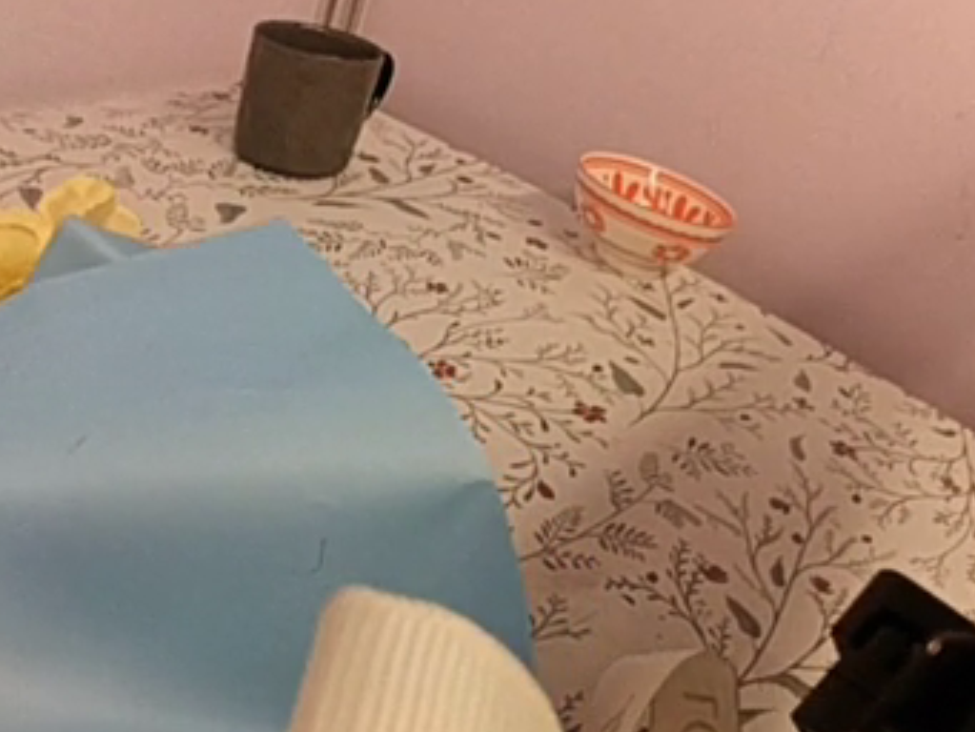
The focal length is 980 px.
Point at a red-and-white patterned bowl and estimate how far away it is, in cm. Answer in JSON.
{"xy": [656, 218], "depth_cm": 60.2}
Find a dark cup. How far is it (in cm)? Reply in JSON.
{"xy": [318, 78], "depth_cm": 56.6}
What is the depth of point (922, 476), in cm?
56.2
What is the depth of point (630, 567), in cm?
39.1
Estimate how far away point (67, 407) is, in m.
0.158
